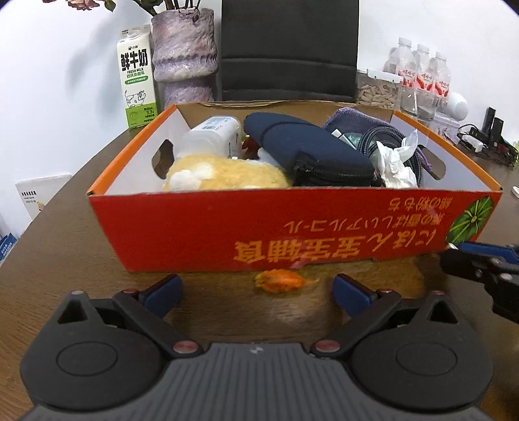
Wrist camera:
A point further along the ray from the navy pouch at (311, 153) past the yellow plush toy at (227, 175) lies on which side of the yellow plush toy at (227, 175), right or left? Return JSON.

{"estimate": "left"}

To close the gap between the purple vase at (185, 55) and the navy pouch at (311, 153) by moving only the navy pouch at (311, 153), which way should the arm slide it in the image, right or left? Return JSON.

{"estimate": "left"}

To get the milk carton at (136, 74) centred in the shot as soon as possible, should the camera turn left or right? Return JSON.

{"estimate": "left"}

